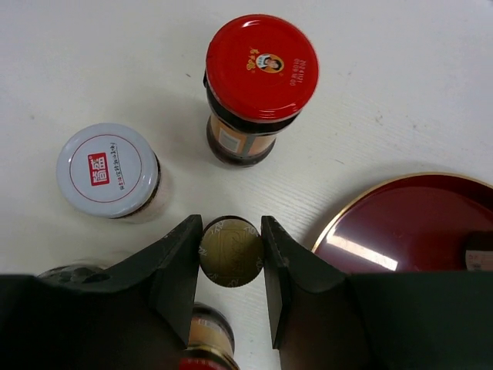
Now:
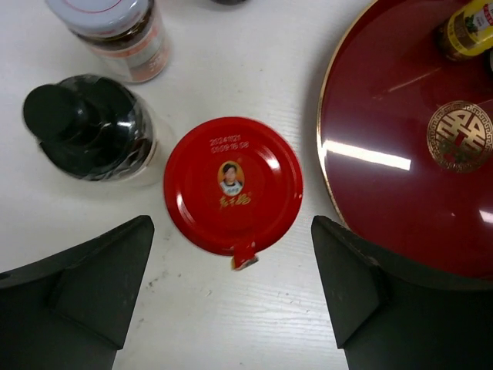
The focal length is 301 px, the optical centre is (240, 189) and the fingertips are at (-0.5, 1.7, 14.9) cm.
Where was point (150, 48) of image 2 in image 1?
[157, 202]
